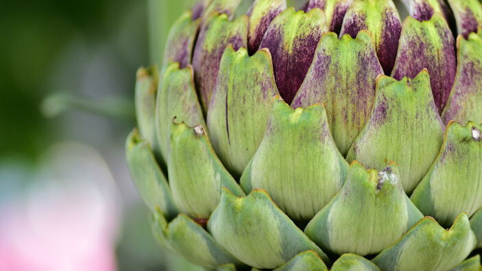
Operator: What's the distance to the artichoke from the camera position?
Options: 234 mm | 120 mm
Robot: 234 mm
